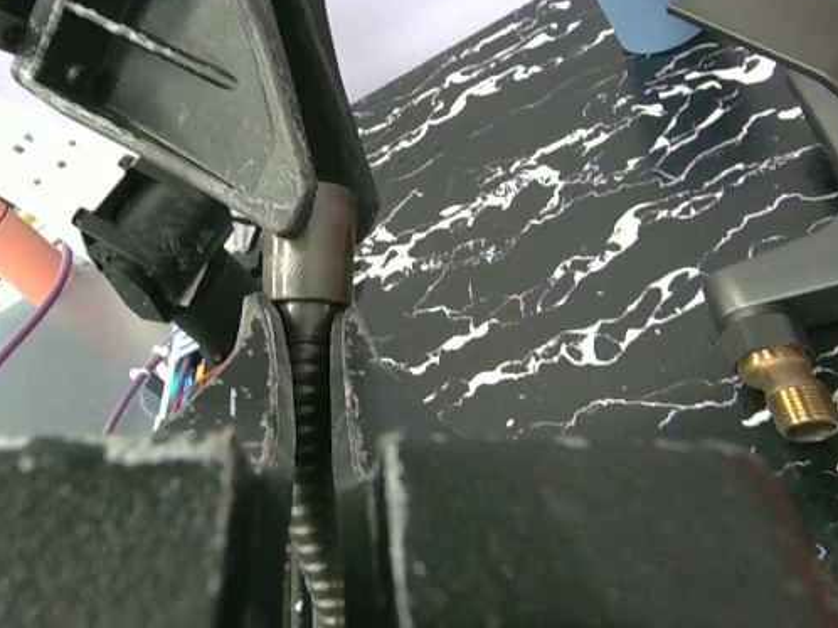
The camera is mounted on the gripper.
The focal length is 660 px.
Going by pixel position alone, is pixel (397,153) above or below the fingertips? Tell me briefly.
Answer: Pixel (397,153) appears above the fingertips in the image.
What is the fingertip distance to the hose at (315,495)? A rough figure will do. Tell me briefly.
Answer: Distance from the fingertips to the hose at (315,495): 4 centimeters.
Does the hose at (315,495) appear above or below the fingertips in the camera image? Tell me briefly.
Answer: The hose at (315,495) appears below the fingertips in the camera image.
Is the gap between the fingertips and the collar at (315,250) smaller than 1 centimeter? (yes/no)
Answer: no
